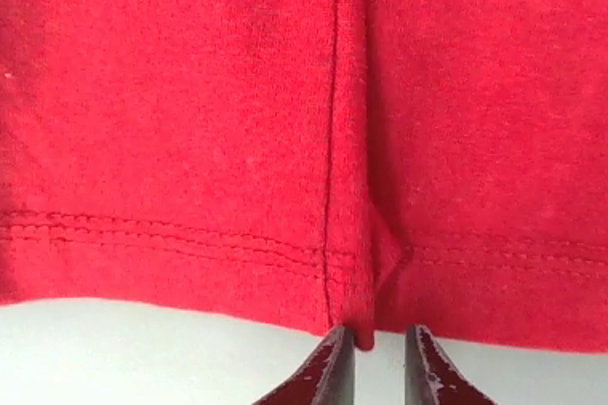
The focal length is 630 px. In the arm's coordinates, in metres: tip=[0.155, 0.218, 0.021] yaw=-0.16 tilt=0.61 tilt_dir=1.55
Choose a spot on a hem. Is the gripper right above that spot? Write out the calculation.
Hem: at (362, 271)
Where the gripper would land: (379, 329)
Offset right in the picture ≈ -0.004 m
Offset up in the picture ≈ 0.016 m
Picture right, in the arm's axes = (cos(yaw), sin(yaw)) = (cos(-0.16), sin(-0.16)) = (0.987, -0.159)
Picture up, in the arm's axes = (-sin(yaw), cos(yaw)) = (0.159, 0.987)
Move = offset right · picture right + offset up · picture up = -0.004 · (0.987, -0.159) + 0.016 · (0.159, 0.987) = (-0.001, 0.016) m
New position = tip + move = (0.155, 0.218) + (-0.001, 0.016) = (0.154, 0.234) m
Length of the move = √((-0.001)² + 0.016²) = 0.016 m
Lined up (within 0.02 m)? 0.016 < 0.02, so yes
